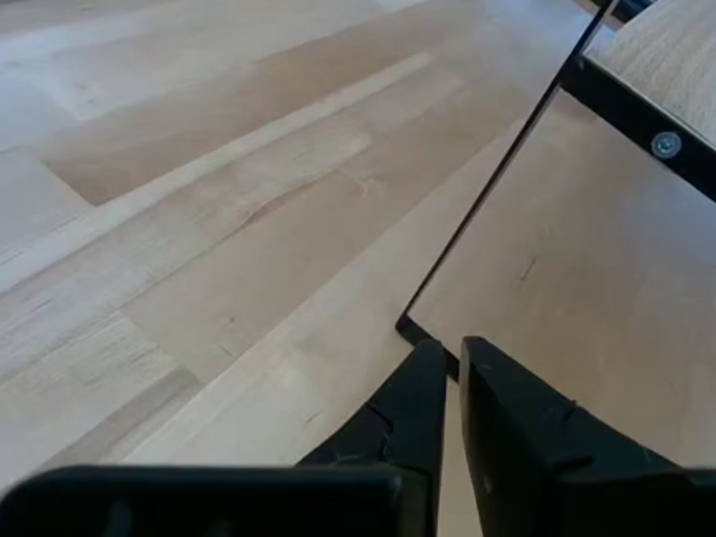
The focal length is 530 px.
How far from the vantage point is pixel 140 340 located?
0.213m

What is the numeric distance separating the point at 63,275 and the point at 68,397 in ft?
0.171

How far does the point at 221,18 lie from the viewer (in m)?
0.361

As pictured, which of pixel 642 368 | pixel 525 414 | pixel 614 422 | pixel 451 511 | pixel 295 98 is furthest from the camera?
pixel 295 98

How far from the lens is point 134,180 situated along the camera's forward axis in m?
0.258

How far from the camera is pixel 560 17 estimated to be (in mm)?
563

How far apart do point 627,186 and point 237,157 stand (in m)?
0.291

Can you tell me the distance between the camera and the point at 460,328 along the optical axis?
26.4cm

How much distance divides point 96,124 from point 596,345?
0.936ft

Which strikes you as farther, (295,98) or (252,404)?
(295,98)

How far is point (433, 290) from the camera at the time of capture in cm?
27.4

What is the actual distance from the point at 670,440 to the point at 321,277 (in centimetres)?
19.7

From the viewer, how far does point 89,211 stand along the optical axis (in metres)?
0.241

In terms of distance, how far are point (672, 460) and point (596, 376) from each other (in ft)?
0.177

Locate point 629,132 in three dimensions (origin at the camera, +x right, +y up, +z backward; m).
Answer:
(0.074, 0.037, -0.139)

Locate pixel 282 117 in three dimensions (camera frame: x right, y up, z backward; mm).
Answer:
(-44, 89, -319)

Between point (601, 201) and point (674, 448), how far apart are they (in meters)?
0.182

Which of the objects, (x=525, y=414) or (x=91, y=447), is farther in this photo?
(x=91, y=447)

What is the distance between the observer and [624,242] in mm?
351

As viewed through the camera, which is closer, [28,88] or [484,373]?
[484,373]

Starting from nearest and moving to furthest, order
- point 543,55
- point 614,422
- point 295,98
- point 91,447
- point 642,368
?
1. point 91,447
2. point 614,422
3. point 642,368
4. point 295,98
5. point 543,55

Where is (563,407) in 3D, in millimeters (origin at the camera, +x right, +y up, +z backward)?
(28, -19, -70)

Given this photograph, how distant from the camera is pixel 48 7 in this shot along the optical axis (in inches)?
12.35
